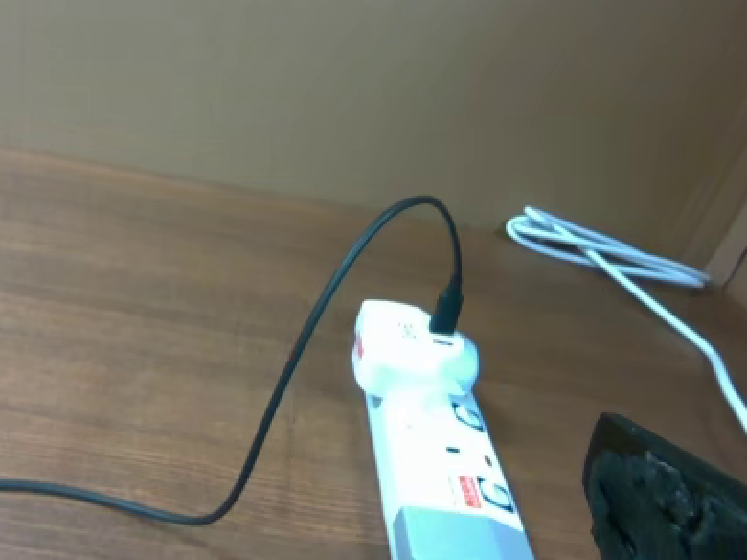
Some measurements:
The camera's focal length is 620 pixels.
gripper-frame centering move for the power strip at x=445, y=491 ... 7 centimeters right; 17 centimeters down
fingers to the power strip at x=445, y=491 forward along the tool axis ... 14 centimeters
